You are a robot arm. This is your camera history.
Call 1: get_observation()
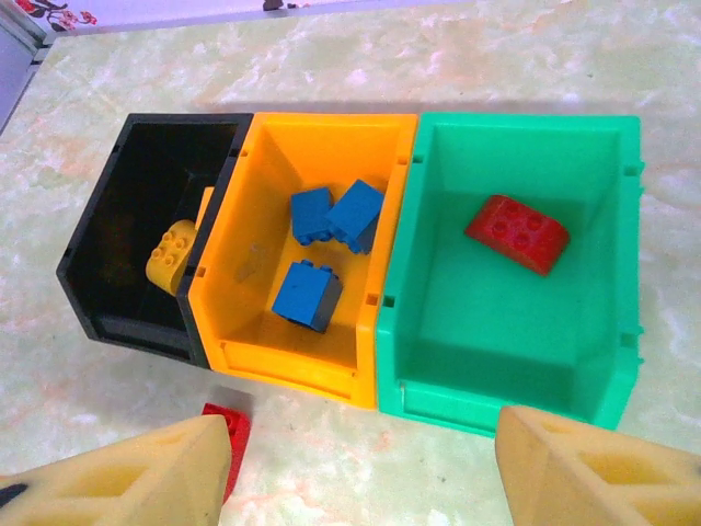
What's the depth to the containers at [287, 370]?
About 10.7 in from the camera.
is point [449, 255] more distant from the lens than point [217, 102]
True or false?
false
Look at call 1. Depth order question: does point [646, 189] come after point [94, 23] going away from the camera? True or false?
false
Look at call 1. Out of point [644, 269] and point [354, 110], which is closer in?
Point [644, 269] is closer to the camera.
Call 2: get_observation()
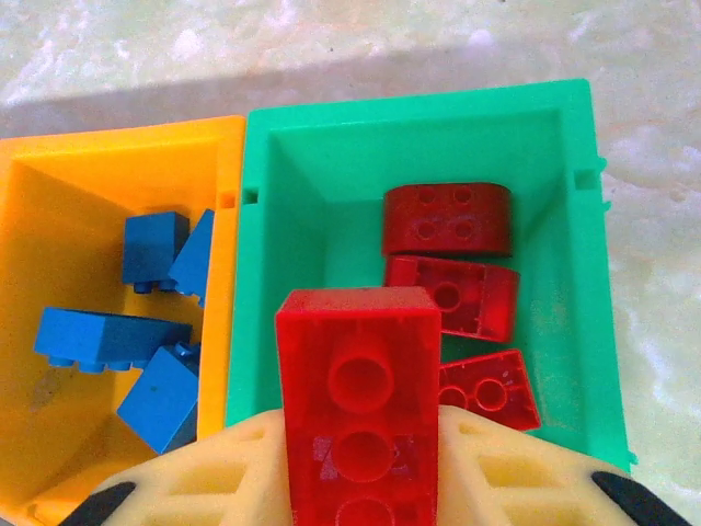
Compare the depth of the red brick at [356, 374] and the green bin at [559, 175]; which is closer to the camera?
Going with the red brick.
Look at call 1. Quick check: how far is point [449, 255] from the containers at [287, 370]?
About 5.4 in apart.
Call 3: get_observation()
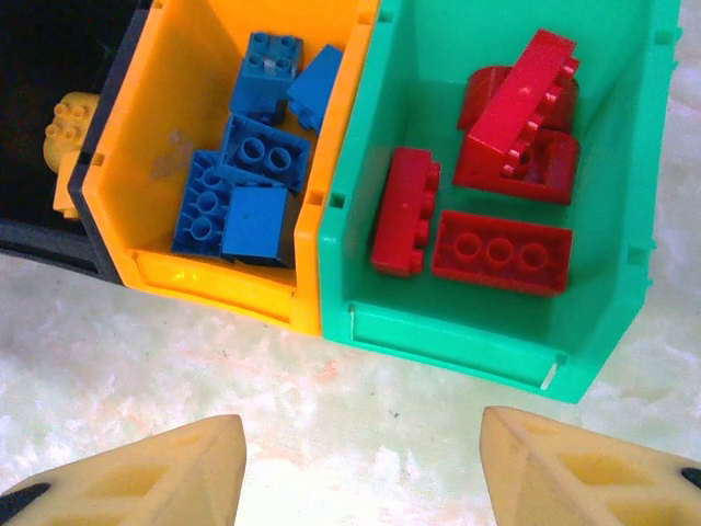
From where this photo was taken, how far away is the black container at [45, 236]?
Roughly 9.7 in.
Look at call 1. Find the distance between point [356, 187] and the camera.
Around 12.3 in.
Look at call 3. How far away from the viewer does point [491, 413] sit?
Estimated at 3.4 in.
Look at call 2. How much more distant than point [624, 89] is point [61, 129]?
Approximately 3.1 in.
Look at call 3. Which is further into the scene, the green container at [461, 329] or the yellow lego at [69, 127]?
I'd go with the yellow lego.
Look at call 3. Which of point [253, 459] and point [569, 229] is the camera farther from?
Point [253, 459] is the farther one.
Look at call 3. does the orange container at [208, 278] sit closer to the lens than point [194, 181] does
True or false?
true
